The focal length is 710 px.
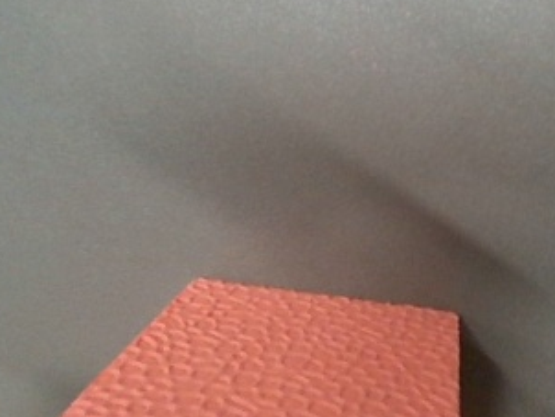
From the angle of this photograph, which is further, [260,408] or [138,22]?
[138,22]

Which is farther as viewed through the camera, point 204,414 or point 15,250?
point 15,250

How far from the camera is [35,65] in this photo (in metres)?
0.164

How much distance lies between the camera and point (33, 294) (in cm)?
17.9

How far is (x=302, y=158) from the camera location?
0.509 ft

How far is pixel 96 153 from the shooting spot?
6.53 inches

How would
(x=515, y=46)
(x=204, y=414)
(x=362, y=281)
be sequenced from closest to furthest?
(x=204, y=414) < (x=515, y=46) < (x=362, y=281)

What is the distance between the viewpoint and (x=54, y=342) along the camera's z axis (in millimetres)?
181

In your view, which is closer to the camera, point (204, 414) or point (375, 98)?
point (204, 414)

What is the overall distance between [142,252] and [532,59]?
3.80 inches

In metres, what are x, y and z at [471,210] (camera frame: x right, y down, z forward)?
(0.042, 0.000, 0.149)

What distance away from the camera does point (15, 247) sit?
17.7 centimetres

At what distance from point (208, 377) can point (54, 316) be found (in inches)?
2.62

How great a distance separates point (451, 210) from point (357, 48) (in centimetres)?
4.0

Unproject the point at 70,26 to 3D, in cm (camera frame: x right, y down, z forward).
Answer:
(-4.4, -3.9, 16.0)

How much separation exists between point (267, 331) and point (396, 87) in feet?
0.185

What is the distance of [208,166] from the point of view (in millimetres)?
160

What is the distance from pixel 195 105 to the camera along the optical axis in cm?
15.8

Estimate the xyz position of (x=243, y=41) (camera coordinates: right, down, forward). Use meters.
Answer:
(-0.007, -0.035, 0.152)

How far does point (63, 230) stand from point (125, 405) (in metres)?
0.066

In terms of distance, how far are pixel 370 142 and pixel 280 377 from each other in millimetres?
53

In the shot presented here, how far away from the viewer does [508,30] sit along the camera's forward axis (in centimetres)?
13.8

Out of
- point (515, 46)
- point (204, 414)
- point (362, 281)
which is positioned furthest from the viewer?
point (362, 281)
